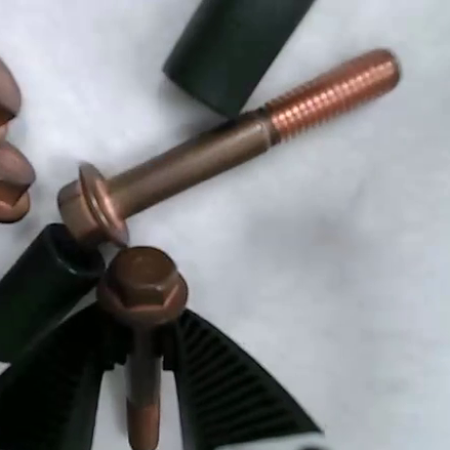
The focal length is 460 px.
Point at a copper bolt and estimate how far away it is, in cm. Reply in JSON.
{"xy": [95, 205], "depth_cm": 9.8}
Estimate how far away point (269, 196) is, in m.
0.12
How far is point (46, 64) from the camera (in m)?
0.10
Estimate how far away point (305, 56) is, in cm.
10.2
